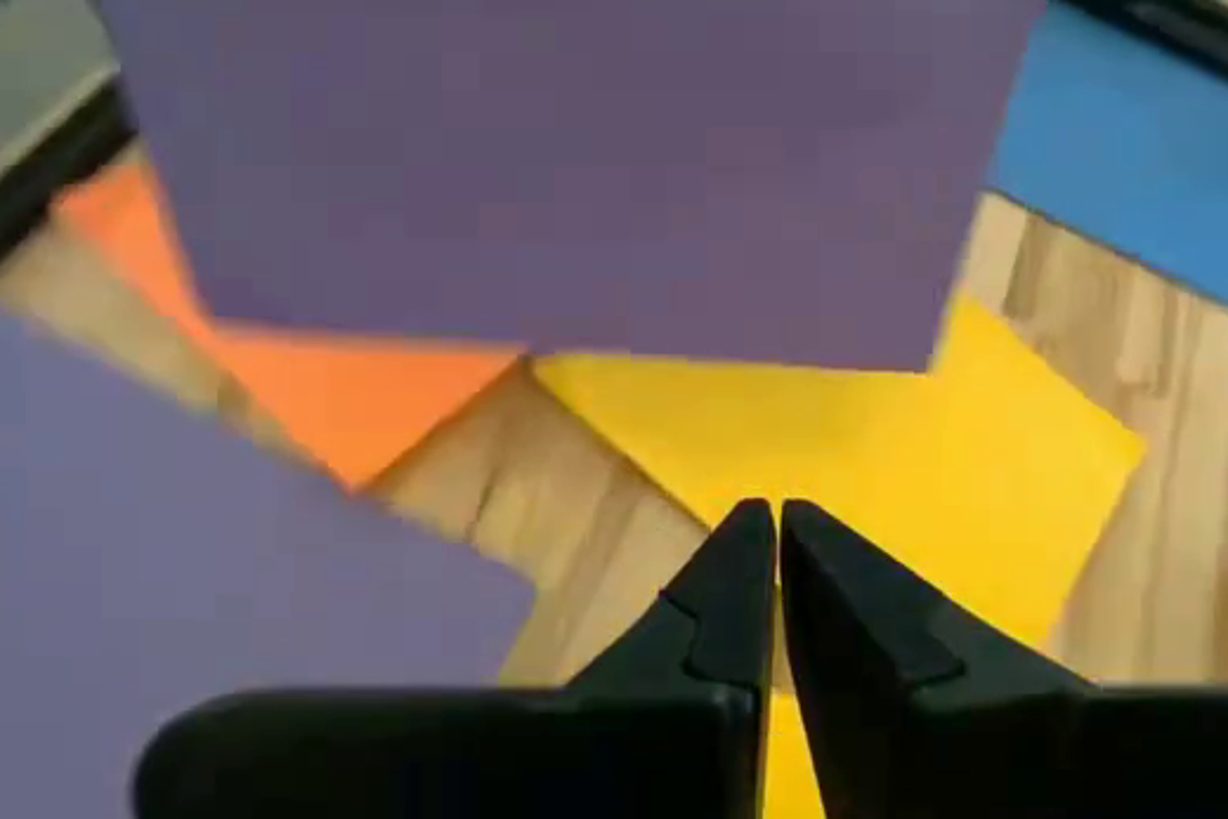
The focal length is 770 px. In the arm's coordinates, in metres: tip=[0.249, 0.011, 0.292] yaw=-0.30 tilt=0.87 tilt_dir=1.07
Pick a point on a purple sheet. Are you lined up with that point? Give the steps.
Purple sheet: at (178, 574)
Going straight down, the gripper lands at: (595, 737)
Error right in the image ≈ -0.191 m
Error up in the image ≈ 0.062 m
Image right, in the arm's axes = (cos(yaw), sin(yaw)) = (cos(-0.30), sin(-0.30)) = (0.955, -0.296)
Image up, in the arm's axes = (-sin(yaw), cos(yaw)) = (0.296, 0.955)
Move = error right × image right + error up × image up = -0.191 × (0.955, -0.296) + 0.062 × (0.296, 0.955) = (-0.164, 0.116) m
Goal = tip + move = (0.249, 0.011) + (-0.164, 0.116) = (0.085, 0.127) m
Distance to move = √((-0.164)² + 0.116²) = 0.201 m
Lined up (within 0.02 m)? 0.201 ≥ 0.02, so no
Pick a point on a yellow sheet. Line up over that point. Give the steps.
Yellow sheet: at (959, 459)
Going straight down, the gripper lands at: (595, 737)
Error right in the image ≈ 0.202 m
Error up in the image ≈ 0.155 m
Image right, in the arm's axes = (cos(yaw), sin(yaw)) = (cos(-0.30), sin(-0.30)) = (0.955, -0.296)
Image up, in the arm's axes = (-sin(yaw), cos(yaw)) = (0.296, 0.955)
Move = error right × image right + error up × image up = 0.202 × (0.955, -0.296) + 0.155 × (0.296, 0.955) = (0.239, 0.088) m
Goal = tip + move = (0.249, 0.011) + (0.239, 0.088) = (0.488, 0.099) m
Distance to move = √(0.239² + 0.088²) = 0.255 m
Lined up before moving (within 0.02 m)? 0.255 ≥ 0.02, so no
